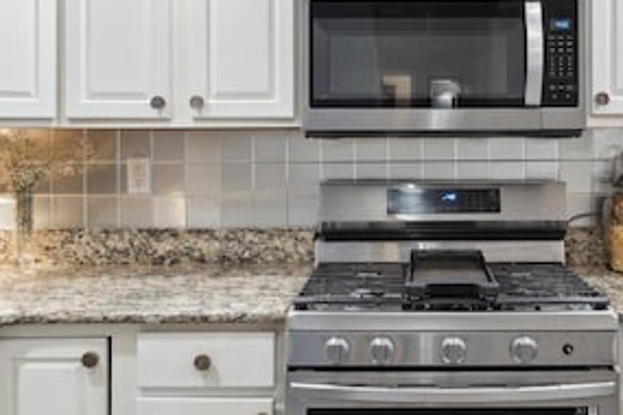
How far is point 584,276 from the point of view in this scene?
83.8 inches

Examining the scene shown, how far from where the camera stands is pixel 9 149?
2467 millimetres

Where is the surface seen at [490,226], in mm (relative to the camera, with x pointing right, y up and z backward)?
(568, -58, -2279)

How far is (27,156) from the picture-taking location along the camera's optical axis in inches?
97.3

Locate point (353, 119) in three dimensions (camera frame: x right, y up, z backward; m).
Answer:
(0.12, 0.25, -2.04)

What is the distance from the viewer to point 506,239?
2.27 metres

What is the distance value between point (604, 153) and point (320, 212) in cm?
94

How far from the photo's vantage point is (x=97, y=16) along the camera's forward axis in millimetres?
2161

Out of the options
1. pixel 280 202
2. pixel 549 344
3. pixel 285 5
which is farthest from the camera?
pixel 280 202

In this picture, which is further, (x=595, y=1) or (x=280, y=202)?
(x=280, y=202)

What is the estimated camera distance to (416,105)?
6.61 ft

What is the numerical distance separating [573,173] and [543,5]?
0.62m

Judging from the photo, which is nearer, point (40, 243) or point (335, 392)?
point (335, 392)

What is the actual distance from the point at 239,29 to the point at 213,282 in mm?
726

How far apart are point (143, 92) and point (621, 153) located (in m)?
1.49

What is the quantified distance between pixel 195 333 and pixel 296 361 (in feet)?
0.85

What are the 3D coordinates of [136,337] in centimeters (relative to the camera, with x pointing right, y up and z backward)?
(-41, -31, -191)

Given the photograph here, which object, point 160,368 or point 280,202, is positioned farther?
point 280,202

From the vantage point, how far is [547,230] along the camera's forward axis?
225cm

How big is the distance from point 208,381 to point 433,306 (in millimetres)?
576

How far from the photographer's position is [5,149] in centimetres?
247

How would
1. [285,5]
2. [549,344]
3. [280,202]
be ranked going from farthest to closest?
1. [280,202]
2. [285,5]
3. [549,344]

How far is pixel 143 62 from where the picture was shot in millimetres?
2158
